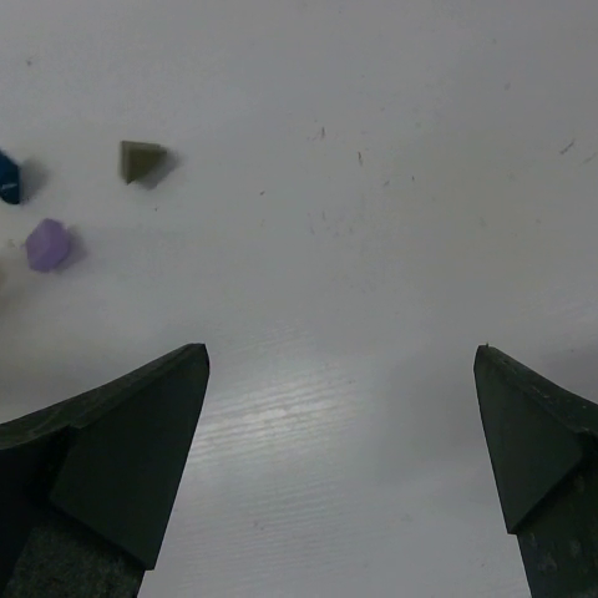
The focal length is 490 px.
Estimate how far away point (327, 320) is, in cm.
34.5
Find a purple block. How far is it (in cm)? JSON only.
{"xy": [49, 242], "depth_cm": 38.5}
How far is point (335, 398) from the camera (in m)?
0.33
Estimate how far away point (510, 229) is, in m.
0.34
